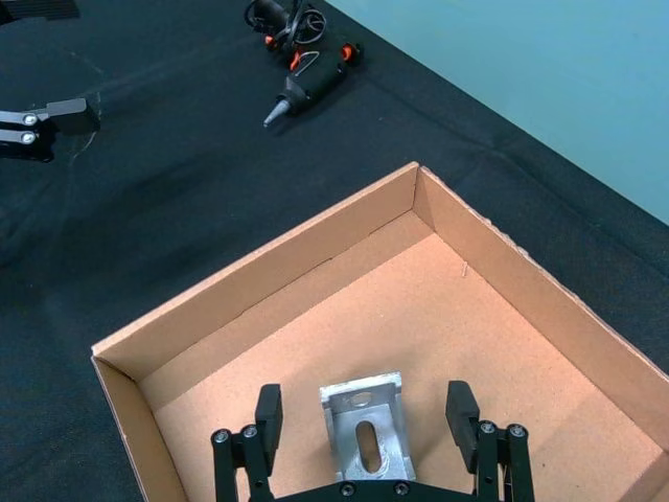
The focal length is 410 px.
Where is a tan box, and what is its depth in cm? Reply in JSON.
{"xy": [398, 279], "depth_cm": 24.6}
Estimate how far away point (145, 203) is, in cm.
28.9
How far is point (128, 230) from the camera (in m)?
0.28
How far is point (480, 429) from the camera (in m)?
0.13
